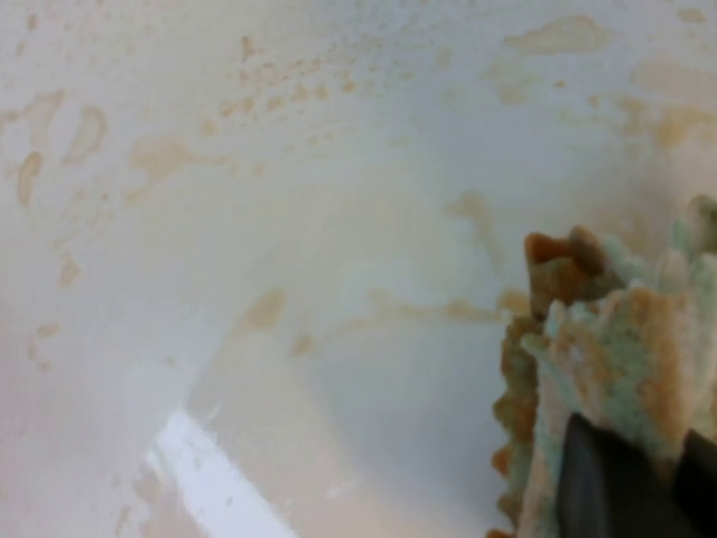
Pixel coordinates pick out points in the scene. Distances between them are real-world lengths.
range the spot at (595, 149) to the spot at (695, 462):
9 centimetres
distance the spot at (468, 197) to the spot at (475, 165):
1 centimetre
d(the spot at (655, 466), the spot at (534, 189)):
9 centimetres
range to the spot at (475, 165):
18 centimetres
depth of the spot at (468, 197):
18 centimetres
